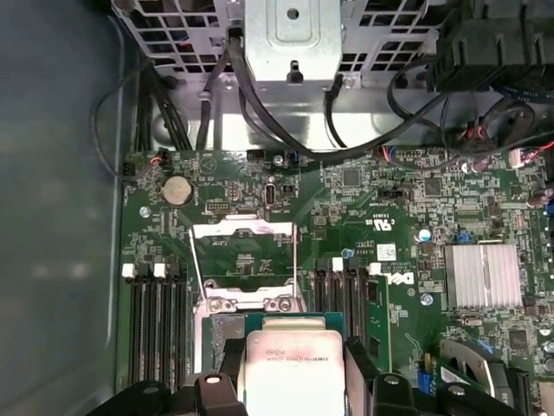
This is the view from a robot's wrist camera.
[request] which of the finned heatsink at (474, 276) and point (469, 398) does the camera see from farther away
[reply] The finned heatsink at (474, 276)
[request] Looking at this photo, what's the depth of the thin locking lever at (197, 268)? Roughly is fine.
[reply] About 23 centimetres
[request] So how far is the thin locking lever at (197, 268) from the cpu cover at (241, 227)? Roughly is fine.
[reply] About 4 centimetres
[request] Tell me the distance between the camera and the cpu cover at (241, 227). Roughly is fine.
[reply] About 24 centimetres
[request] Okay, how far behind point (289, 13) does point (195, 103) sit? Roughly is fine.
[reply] About 10 centimetres
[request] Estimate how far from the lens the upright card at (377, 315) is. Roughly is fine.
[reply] About 21 centimetres
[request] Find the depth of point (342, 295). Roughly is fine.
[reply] About 23 centimetres
